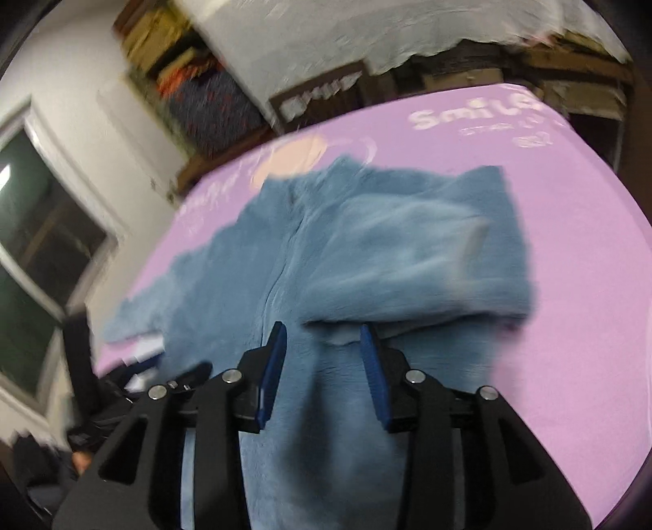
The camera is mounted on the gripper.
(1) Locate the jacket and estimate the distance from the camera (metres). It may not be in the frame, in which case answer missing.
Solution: (309, 427), 0.132m
